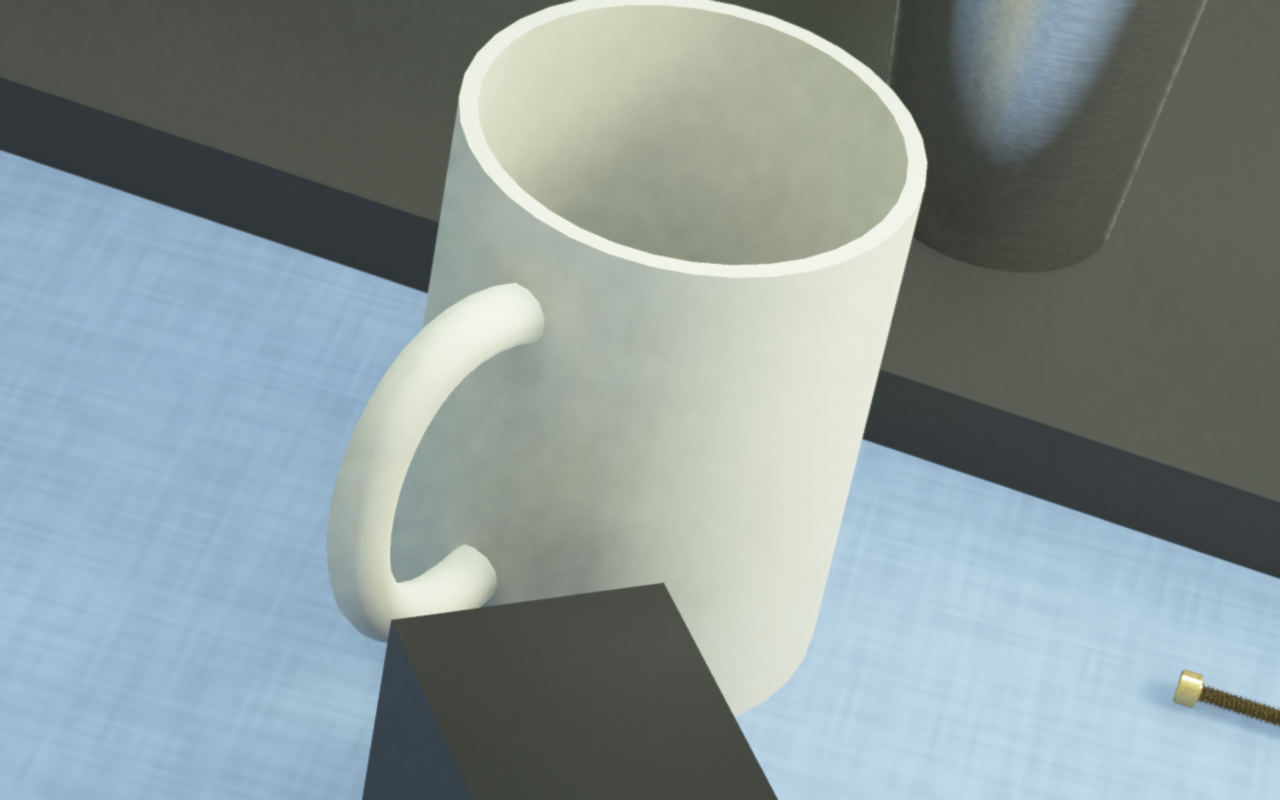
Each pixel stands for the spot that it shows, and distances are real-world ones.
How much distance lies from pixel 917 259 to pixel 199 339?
136 millimetres

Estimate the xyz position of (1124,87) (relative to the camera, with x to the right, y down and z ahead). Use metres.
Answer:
(0.088, -0.057, 0.764)

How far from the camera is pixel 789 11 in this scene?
0.85m

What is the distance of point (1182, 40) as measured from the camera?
30.21 inches

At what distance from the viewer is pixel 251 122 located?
791 millimetres

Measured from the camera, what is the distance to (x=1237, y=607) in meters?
0.75

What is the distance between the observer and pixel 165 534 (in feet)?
2.38

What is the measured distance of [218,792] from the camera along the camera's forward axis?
0.68 m

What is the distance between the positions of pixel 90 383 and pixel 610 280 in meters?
0.14

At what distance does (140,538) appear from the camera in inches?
28.42

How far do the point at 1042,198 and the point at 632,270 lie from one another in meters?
0.16

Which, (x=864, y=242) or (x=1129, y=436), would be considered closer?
(x=864, y=242)

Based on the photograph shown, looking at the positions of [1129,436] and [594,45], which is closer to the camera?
[594,45]

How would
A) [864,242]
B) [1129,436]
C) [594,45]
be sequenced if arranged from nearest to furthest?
[864,242]
[594,45]
[1129,436]

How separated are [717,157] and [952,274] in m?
0.09

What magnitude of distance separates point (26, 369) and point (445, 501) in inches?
3.99

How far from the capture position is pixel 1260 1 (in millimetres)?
880

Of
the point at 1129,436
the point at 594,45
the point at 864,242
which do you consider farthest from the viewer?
the point at 1129,436

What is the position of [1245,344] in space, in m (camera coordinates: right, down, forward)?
(0.114, -0.010, 0.787)

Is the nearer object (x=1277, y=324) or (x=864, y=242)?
(x=864, y=242)

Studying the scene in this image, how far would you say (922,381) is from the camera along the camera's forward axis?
30.02 inches

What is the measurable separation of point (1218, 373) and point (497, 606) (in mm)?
187

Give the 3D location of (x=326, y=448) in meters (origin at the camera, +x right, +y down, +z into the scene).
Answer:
(-0.056, 0.009, 0.748)
